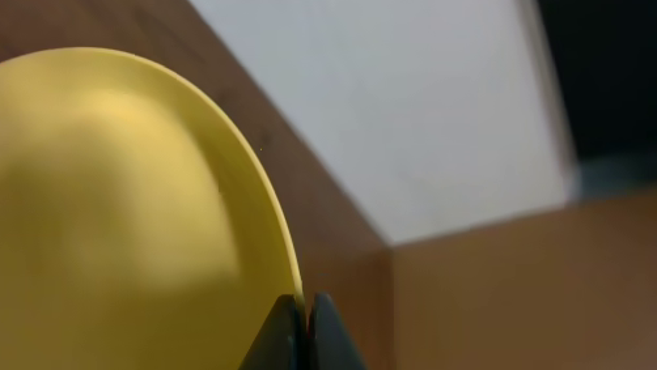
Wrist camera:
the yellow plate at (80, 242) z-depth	136 millimetres
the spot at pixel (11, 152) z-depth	135 millimetres
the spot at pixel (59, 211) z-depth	136 millimetres
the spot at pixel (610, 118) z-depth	691 millimetres
